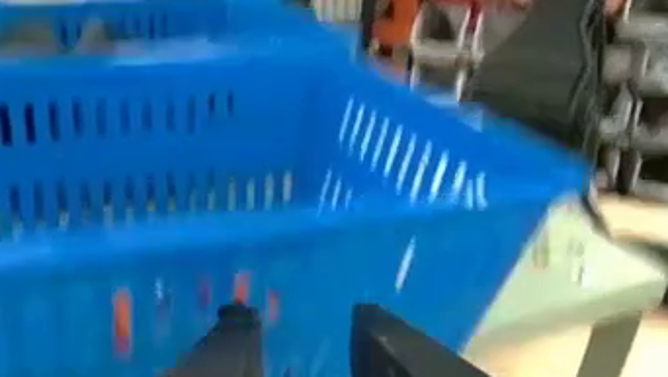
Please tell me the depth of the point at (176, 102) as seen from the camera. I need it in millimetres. 185
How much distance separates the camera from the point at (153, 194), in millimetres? 195
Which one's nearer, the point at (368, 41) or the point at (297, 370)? point at (297, 370)
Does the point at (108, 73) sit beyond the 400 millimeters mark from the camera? no
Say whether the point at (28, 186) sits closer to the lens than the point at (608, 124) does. yes
